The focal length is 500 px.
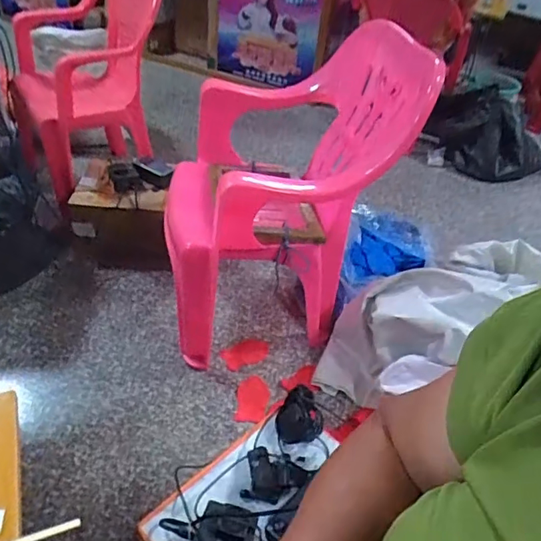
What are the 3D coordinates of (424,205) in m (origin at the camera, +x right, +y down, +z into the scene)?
(0.565, -0.238, 1.845)

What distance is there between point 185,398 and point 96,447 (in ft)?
0.665

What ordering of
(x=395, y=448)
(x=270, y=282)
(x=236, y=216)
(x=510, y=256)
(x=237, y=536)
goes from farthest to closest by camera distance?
(x=270, y=282) → (x=510, y=256) → (x=236, y=216) → (x=237, y=536) → (x=395, y=448)

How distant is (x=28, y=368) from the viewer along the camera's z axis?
44.90 inches

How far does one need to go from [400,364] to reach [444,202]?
1.035m

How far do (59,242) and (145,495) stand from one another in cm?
78.2

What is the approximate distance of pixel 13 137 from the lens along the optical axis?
6.198 feet

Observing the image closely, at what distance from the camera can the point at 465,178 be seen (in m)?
2.073

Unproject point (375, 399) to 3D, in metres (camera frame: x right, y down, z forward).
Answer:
(0.247, 0.303, 1.183)

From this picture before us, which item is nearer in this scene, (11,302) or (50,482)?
(50,482)

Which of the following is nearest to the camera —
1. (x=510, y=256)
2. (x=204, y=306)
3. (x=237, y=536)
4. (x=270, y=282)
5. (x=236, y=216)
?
(x=237, y=536)

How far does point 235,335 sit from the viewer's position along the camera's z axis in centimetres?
126.5

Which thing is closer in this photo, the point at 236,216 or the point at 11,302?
the point at 236,216

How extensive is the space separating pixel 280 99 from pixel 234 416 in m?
0.744

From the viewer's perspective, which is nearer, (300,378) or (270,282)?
(300,378)

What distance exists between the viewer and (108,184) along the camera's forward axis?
58.31 inches

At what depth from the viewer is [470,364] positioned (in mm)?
298

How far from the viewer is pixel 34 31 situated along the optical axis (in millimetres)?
1729

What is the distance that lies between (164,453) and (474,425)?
2.786 ft

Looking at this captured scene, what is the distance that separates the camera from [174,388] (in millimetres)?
1126

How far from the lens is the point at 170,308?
51.64 inches

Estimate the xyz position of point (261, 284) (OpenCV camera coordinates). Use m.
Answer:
(-0.026, 0.041, 1.453)

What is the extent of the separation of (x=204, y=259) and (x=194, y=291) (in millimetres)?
97
